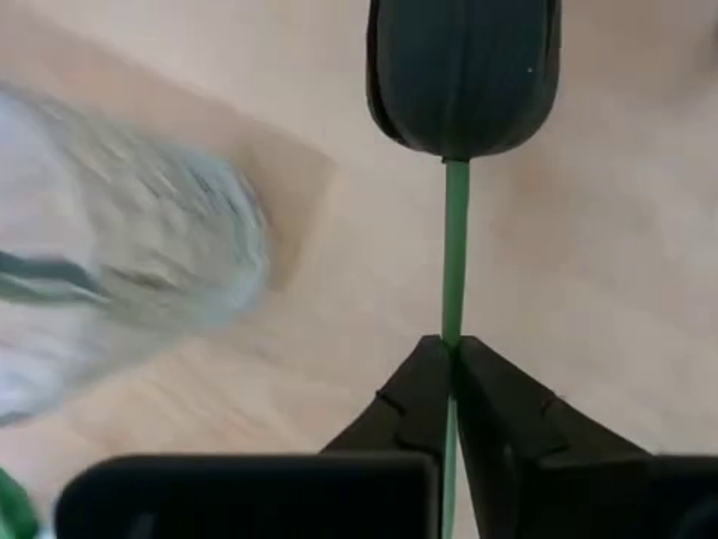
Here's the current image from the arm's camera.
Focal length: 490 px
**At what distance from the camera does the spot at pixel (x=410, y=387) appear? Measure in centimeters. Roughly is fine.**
around 8 centimeters

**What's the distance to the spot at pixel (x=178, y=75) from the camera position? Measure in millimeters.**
around 173 millimeters

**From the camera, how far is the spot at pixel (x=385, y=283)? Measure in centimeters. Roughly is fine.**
around 15 centimeters

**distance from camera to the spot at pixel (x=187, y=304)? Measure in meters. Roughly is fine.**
around 0.17 meters

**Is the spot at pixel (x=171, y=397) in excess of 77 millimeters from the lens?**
yes

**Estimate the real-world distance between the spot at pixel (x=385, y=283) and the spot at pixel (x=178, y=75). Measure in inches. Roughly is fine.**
around 4 inches

